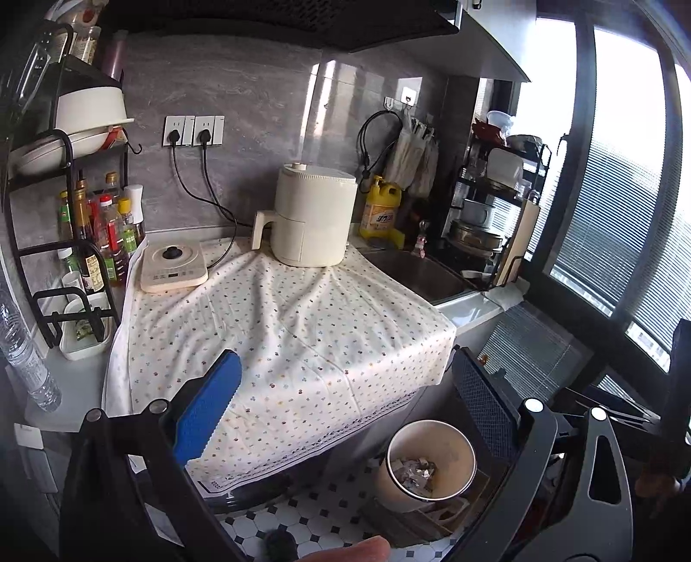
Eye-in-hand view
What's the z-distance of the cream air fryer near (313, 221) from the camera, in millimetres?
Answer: 655 millimetres from the camera.
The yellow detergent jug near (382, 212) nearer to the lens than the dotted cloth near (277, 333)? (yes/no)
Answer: no
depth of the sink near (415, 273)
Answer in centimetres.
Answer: About 100.7 centimetres from the camera.
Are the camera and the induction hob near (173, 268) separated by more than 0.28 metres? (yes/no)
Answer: yes
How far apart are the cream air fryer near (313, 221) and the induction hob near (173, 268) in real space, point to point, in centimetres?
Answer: Straight line: 37.3 centimetres.
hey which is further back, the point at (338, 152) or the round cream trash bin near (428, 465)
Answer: The point at (338, 152), by depth.
